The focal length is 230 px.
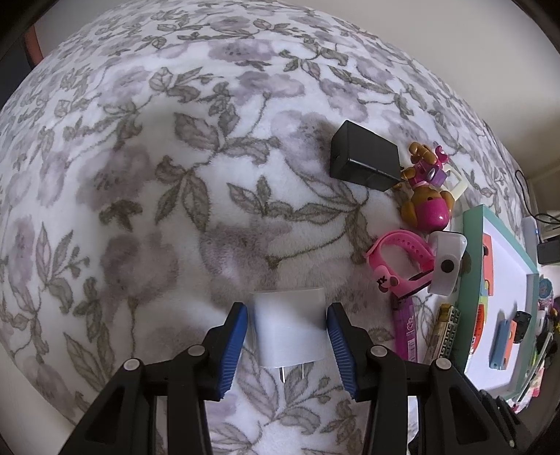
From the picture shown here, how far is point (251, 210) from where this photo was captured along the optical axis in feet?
0.485

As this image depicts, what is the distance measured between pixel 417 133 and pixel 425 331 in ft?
0.701

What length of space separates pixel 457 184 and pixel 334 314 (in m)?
0.181

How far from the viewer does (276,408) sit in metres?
0.113

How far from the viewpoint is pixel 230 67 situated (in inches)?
7.27

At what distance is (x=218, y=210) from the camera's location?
14.3 centimetres

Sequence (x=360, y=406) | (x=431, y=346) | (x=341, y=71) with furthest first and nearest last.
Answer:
(x=341, y=71), (x=431, y=346), (x=360, y=406)

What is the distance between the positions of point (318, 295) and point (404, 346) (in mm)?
93

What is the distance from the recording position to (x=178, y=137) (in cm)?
15.2

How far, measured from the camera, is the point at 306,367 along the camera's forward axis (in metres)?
0.126

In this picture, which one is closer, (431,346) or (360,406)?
(360,406)

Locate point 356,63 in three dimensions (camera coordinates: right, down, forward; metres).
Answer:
(0.099, -0.222, 0.228)

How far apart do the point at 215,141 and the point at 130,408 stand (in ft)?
0.547

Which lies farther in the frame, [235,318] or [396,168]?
[396,168]

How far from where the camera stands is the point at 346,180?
166mm

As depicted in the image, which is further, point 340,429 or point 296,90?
point 296,90

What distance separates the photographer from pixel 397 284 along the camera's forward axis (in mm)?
127

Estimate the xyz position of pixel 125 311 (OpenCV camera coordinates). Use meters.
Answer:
(-0.100, 0.051, 0.113)

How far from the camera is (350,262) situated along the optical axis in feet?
0.498

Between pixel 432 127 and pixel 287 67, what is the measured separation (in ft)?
0.636

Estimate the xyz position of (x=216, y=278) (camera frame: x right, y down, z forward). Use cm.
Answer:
(-3.9, 3.1, 13.1)

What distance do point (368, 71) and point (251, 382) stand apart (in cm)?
35.1

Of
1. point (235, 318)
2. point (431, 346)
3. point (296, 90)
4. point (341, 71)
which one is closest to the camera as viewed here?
point (235, 318)
